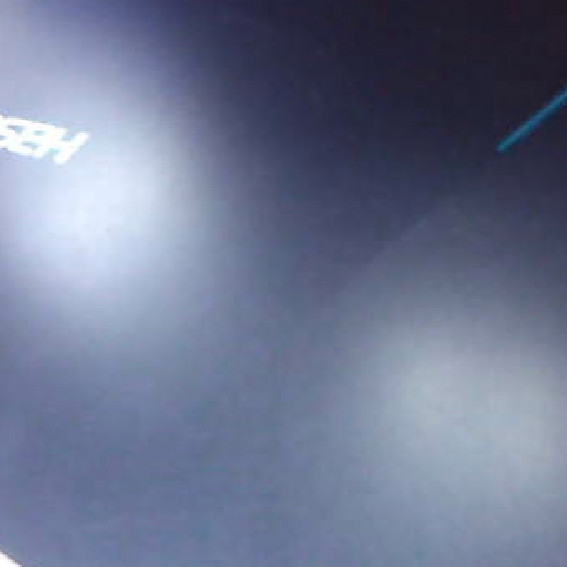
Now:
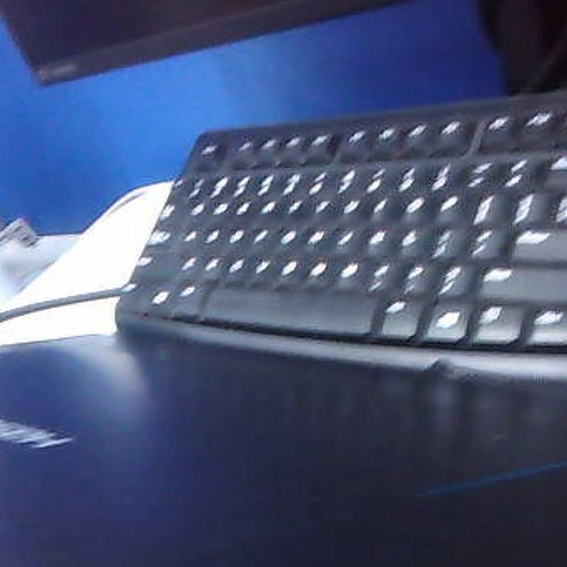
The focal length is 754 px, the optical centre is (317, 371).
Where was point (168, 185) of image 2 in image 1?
out of view
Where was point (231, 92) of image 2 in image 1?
out of view
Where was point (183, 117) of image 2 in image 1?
out of view
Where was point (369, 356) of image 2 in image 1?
out of view
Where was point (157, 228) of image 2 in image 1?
out of view
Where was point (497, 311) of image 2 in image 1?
out of view
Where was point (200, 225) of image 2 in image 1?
out of view
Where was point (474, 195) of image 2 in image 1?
out of view
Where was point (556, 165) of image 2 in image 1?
out of view
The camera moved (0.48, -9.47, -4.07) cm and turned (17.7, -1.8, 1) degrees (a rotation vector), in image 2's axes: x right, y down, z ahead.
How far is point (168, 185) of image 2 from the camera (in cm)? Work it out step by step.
In image 1: out of view, so can't triangulate
Depth ≈ 63.3 cm
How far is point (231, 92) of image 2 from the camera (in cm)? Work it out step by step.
In image 1: out of view, so can't triangulate
Depth ≈ 57.5 cm
